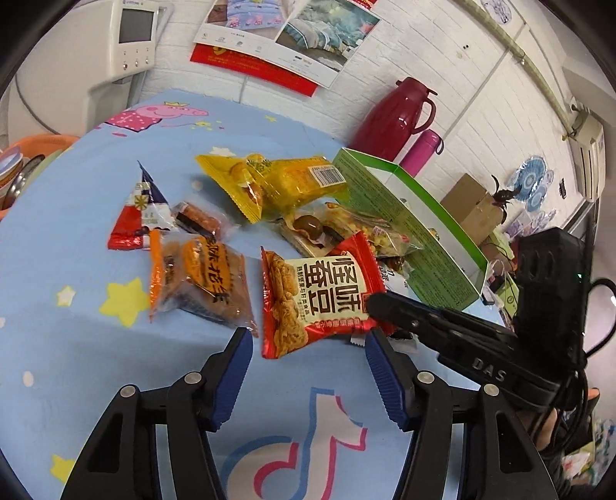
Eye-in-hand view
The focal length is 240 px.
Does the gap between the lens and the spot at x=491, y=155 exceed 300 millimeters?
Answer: yes
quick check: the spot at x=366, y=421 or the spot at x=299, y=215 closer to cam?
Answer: the spot at x=366, y=421
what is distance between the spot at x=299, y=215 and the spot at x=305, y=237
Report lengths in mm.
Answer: 22 millimeters
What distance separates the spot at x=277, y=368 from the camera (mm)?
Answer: 150 millimeters
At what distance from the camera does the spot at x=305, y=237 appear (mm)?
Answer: 225 millimeters
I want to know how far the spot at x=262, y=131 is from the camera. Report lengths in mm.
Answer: 417 millimeters
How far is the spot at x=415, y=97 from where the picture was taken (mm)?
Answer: 455 millimeters
